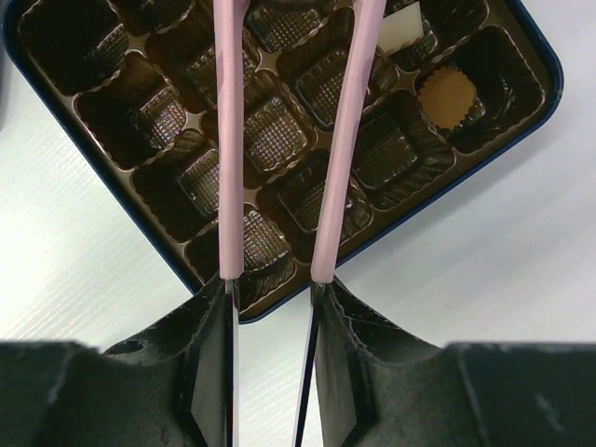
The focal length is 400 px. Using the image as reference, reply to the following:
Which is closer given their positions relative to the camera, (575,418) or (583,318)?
(575,418)

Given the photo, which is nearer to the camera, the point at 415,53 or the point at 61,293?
the point at 415,53

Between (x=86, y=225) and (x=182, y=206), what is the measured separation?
0.084 meters

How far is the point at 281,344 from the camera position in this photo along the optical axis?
252 mm

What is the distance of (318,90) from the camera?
0.197 m

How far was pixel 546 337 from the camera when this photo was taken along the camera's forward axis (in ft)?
0.799

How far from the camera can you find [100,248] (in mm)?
247

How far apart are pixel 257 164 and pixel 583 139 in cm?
17.8

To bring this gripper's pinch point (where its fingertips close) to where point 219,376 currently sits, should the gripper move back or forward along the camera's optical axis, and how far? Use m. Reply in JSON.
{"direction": "back", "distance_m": 0.066}

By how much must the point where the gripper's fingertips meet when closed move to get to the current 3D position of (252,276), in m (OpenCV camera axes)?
(-0.014, 0.009, 0.052)

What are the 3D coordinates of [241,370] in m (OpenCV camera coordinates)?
(-0.036, 0.094, 0.256)

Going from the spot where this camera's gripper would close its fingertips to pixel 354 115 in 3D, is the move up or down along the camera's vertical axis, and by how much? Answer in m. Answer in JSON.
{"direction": "up", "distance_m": 0.048}

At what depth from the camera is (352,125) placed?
116mm

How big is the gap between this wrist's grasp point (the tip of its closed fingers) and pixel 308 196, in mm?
60

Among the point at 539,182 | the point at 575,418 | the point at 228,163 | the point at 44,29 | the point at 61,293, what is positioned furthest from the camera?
the point at 61,293

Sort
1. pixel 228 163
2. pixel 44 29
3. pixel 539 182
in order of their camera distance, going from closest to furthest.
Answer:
pixel 228 163 < pixel 44 29 < pixel 539 182

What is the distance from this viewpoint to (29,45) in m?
0.176

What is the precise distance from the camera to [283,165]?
0.200m

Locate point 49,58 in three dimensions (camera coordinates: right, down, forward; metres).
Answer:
(-0.115, -0.077, 0.180)

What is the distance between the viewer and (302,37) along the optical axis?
0.185 meters

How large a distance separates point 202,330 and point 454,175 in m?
0.138

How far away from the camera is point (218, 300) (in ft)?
0.339

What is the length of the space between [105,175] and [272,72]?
0.091m

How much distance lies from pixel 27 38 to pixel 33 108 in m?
0.072

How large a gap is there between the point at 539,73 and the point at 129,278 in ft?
0.793

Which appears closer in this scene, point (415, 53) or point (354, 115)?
point (354, 115)

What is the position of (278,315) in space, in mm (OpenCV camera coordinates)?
(-12, 57, 249)
